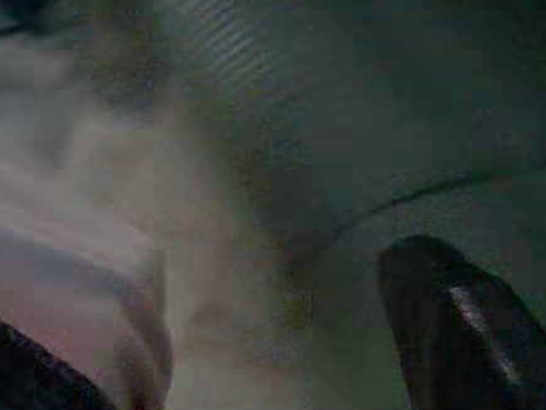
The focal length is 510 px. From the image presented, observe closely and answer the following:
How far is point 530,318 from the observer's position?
0.068 metres

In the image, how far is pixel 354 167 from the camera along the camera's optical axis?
40.0 centimetres

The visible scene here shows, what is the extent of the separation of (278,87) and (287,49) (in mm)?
39

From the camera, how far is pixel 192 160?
0.868 metres

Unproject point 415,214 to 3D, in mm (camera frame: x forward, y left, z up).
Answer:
(371, -101, -8)

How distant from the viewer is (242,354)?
683 millimetres

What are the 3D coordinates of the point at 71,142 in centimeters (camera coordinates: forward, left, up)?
(85.4, 35.0, 10.8)

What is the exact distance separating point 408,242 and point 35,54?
3.438ft

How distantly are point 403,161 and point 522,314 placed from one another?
33.7cm

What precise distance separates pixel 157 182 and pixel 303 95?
1.495ft

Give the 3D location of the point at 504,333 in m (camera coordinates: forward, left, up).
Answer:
(0.065, -0.029, -0.016)

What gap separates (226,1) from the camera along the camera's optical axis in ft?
1.696

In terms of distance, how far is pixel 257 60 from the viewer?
474 millimetres

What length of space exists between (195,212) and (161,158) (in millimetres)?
122

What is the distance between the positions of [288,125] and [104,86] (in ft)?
2.036

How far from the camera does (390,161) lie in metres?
0.396

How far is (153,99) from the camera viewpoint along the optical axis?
93.4cm

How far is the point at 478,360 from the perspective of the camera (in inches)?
2.59

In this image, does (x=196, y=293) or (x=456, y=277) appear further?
(x=196, y=293)
